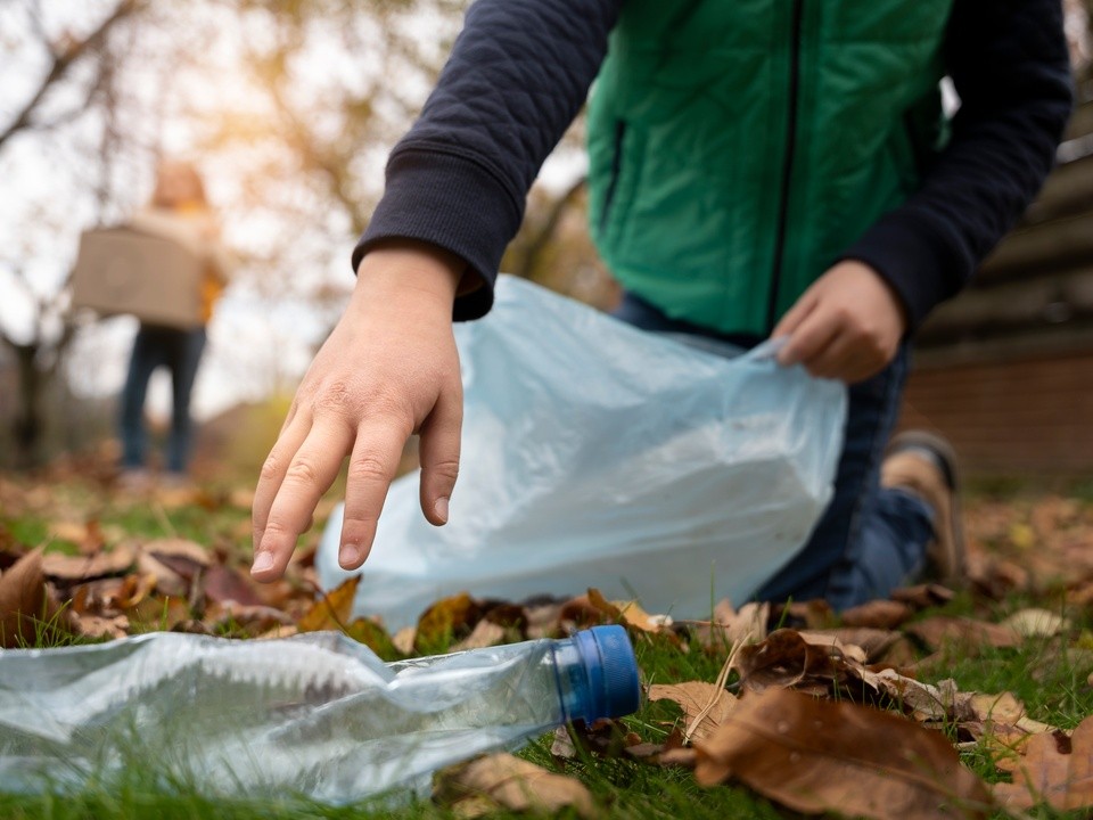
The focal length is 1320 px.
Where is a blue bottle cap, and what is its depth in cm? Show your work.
Position in the image: (609, 672)
Edges: (600, 626), (617, 716)
Apparent size = √((617 − 600)² + (716 − 626)²) = 92 px
Real size ≈ 3.5 cm
Distance = focal length × real size / apparent size = 1320 × 3.5 / 92 = 50.2 cm
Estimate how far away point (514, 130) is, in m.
0.595
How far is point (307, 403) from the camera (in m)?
0.524
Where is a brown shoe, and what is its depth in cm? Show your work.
Position in the image: (935, 489)
Edges: (910, 431), (959, 584)
Apparent size = √((959 − 910)² + (584 − 431)²) = 161 px
Real size ≈ 12.5 cm
Distance = focal length × real size / apparent size = 1320 × 12.5 / 161 = 102.5 cm
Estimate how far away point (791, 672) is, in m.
0.569
